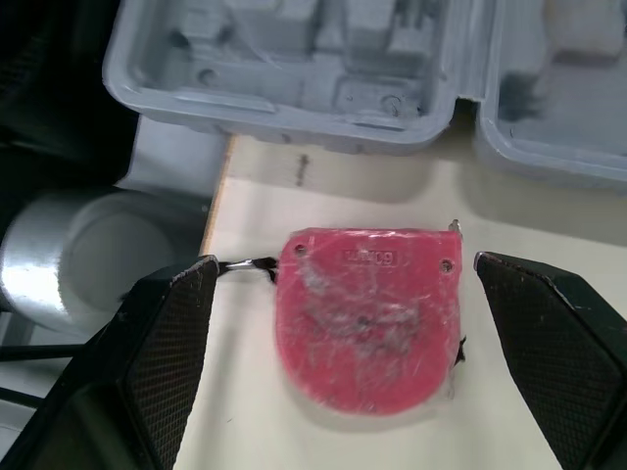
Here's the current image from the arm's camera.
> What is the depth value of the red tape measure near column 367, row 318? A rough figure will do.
About 5in.
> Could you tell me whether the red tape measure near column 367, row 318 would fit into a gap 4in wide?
Yes.
